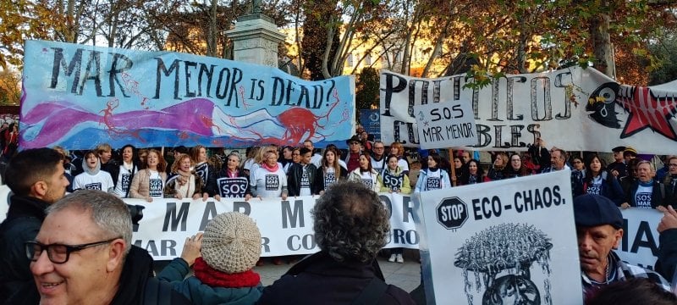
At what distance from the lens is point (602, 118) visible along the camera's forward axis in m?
6.86

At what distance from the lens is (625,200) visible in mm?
6168

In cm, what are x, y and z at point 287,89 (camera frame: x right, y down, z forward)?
(-90, -111, 835)

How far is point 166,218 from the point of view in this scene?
5852 mm

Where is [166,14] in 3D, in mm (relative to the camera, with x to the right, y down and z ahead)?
(-7189, -5741, 19828)

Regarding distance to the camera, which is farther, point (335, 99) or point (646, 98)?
point (335, 99)

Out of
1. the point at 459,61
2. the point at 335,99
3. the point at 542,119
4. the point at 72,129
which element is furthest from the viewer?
the point at 459,61

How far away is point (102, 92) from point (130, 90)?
1.23 feet

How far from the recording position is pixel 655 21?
8344mm

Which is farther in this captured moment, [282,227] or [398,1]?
[398,1]

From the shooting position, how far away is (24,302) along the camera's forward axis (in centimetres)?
156

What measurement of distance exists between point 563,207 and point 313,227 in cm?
104

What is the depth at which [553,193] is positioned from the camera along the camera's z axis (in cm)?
200

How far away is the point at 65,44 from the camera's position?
19.4 ft

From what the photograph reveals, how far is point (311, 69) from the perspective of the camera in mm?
27750

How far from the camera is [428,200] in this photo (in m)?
2.03

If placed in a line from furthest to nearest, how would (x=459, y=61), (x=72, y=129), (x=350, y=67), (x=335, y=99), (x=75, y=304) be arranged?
(x=350, y=67) > (x=459, y=61) > (x=335, y=99) > (x=72, y=129) > (x=75, y=304)

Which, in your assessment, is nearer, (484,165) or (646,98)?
(646,98)

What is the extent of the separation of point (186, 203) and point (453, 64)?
20.7 metres

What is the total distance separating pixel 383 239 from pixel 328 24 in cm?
796

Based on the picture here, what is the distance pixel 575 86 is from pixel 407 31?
13.5 metres

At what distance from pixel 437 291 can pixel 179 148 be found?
257 inches

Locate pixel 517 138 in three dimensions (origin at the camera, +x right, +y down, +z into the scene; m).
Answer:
(2.91, -0.23, 7.71)
